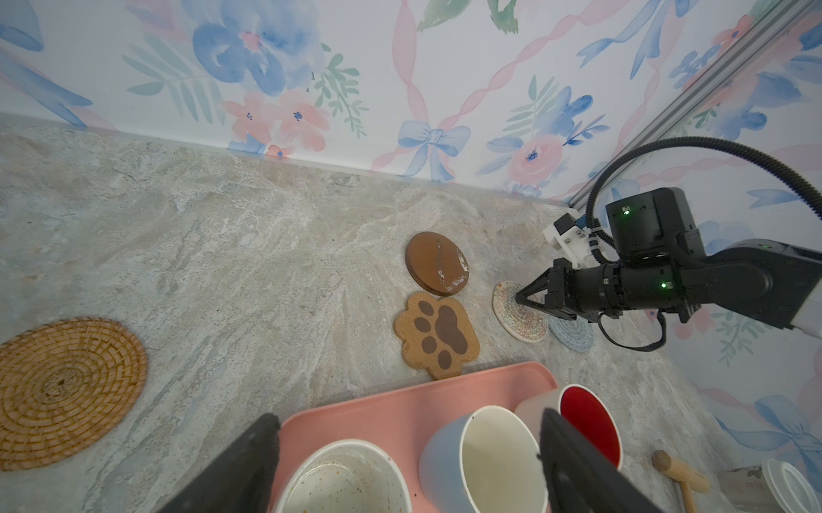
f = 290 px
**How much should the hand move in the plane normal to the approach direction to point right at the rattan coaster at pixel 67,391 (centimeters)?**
left by 26.8, down by 10.1

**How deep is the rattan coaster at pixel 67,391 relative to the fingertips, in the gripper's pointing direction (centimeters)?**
9.7

